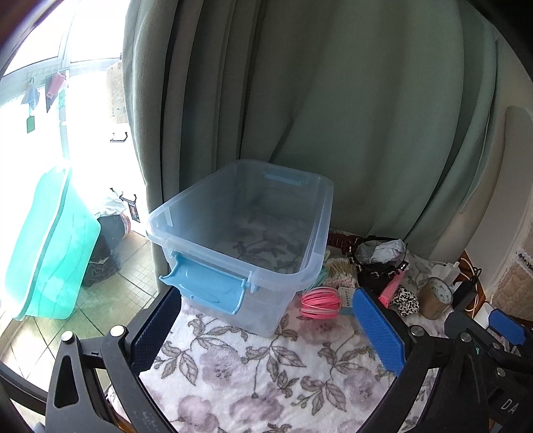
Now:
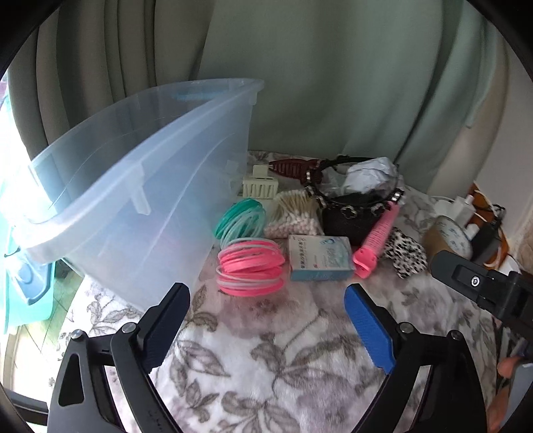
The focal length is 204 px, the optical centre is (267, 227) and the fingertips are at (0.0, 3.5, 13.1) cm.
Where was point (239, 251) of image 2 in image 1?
[316, 294]
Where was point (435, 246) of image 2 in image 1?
[427, 297]
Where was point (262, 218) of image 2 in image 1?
[325, 276]
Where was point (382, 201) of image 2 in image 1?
[394, 269]
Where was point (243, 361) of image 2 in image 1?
[313, 358]
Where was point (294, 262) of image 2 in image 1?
[342, 302]
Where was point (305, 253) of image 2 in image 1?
[349, 298]
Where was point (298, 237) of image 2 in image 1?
[344, 288]
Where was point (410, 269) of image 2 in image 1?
[408, 311]
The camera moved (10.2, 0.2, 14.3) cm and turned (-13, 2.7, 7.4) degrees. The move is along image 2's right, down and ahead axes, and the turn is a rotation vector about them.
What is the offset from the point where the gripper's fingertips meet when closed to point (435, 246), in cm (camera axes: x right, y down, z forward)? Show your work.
Same point in image 1: (427, 297)
Lens distortion: too large to triangulate
Estimated depth ≈ 21.7 cm
Right of the camera ≈ 24.0 cm
Down from the camera ≈ 2.7 cm
From the fingertips = (right, down, depth) − fingertips = (24.0, 2.7, 21.7) − (0.0, 3.5, 13.1) = (24.0, -0.8, 8.6) cm
Between the fingers? no
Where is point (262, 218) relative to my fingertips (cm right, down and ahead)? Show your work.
Same point in image 1: (325, 276)
Lens distortion: too large to triangulate
Estimated depth ≈ 22.5 cm
Right of the camera = (x − centre x) × depth / focal length = (262 − 267) × 22.5 / 204 = -0.6 cm
Down from the camera = (y − centre y) × depth / focal length = (218 − 227) × 22.5 / 204 = -1.0 cm
From the fingertips = (right, down, depth) − fingertips = (-0.6, -1.0, 22.5) − (0.0, 3.5, 13.1) = (-0.6, -4.5, 9.4) cm
Between the fingers? no
